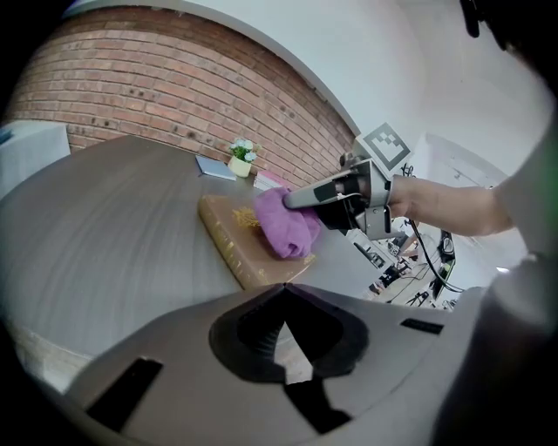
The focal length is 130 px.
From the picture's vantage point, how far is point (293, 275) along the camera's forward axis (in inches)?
7.29

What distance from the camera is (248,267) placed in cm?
16.2

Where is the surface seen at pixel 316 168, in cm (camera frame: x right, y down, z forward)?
(27.5, -41.5, 99.7)

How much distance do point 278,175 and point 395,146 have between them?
2.701 ft

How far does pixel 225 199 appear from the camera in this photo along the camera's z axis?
0.265m

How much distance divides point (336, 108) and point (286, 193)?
0.919 meters

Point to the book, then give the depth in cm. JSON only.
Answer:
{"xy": [235, 249], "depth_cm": 17.6}

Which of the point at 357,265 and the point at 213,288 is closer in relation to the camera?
the point at 213,288

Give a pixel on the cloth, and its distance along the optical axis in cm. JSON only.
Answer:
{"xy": [286, 224], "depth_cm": 17.6}

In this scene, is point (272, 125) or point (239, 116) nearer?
point (239, 116)

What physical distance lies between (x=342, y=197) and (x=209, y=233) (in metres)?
0.227

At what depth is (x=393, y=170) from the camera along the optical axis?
0.125m

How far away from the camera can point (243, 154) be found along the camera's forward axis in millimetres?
566

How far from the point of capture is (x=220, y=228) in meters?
0.198

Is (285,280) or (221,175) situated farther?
(221,175)

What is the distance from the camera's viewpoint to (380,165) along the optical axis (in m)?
0.128

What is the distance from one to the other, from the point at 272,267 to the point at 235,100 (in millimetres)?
795

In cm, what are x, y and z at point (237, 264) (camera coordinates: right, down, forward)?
(-6.0, 6.0, 17.0)

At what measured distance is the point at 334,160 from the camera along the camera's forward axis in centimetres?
102.3
